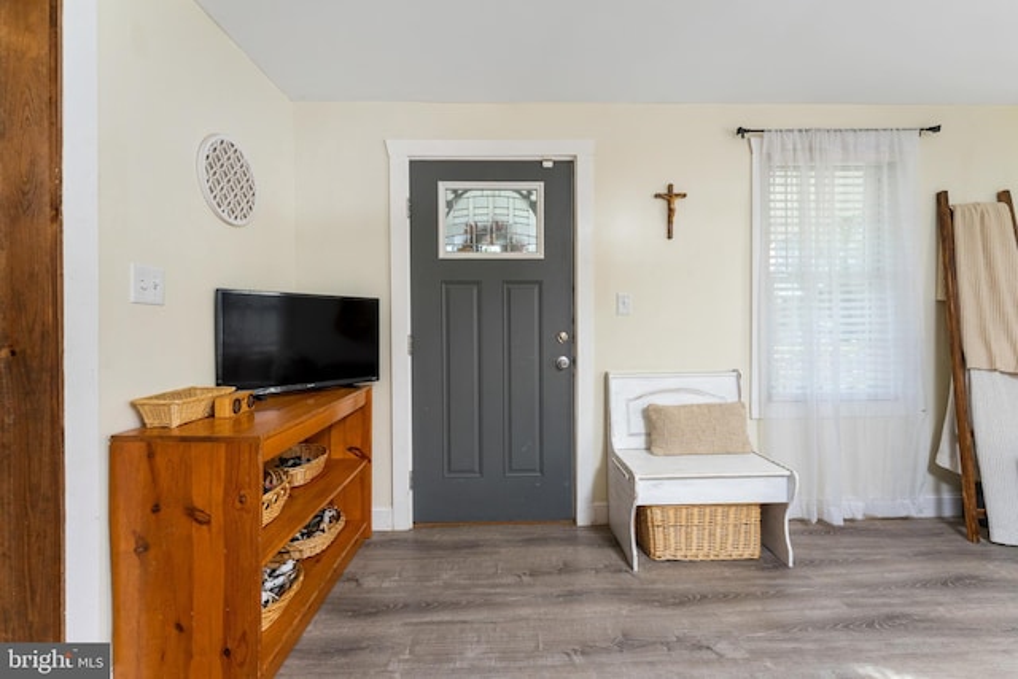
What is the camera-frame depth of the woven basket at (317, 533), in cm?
181.4
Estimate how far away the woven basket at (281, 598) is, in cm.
150.3
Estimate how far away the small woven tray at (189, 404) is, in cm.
133.4
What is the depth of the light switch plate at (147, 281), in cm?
138.3
